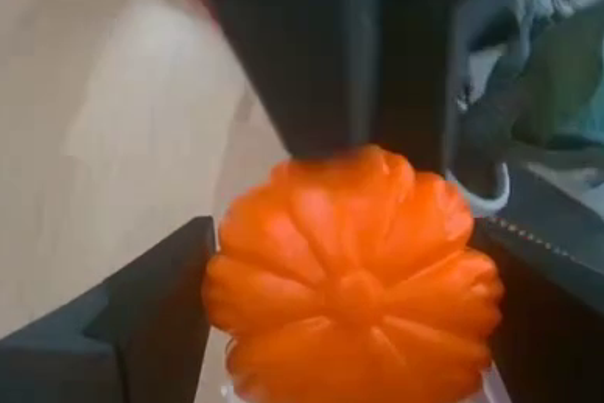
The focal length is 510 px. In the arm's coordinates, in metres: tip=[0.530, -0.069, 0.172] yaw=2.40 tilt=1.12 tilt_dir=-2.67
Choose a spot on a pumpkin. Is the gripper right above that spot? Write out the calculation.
Pumpkin: at (354, 293)
Where the gripper would land: (330, 241)
Gap right in the picture ≈ -0.011 m, ignoring height (the point only appears right of the landing spot because of the viewpoint)
Gap up in the picture ≈ -0.019 m
Picture right, in the arm's axes = (cos(yaw), sin(yaw)) = (cos(2.40), sin(2.40)) = (-0.737, 0.675)
Picture up, in the arm's axes = (-sin(yaw), cos(yaw)) = (-0.675, -0.737)
Move = gap right × picture right + gap up × picture up = -0.011 × (-0.737, 0.675) + (-0.019) × (-0.675, -0.737) = (0.021, 0.007) m
New position = tip + move = (0.530, -0.069) + (0.021, 0.007) = (0.551, -0.062) m
Length of the move = √(0.021² + 0.007²) = 0.022 m
Lined up (within 0.02 m)? 0.022 ≥ 0.02, so no
